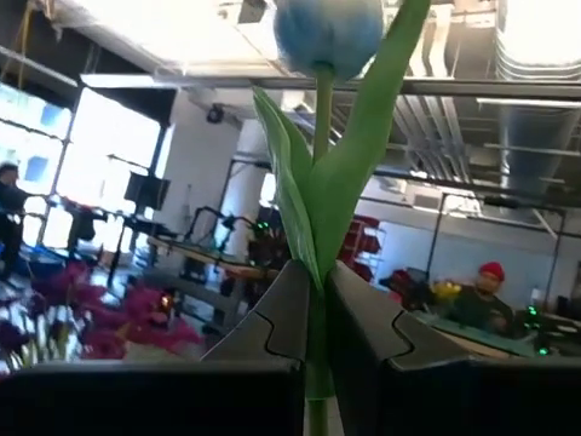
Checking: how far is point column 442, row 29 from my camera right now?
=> Approximately 2.47 m.
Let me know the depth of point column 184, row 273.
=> Approximately 3.52 m.
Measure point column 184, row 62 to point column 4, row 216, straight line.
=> Approximately 2.28 m.
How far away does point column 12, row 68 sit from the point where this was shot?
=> Approximately 3.87 m.
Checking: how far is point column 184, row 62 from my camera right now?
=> Approximately 4.08 m.
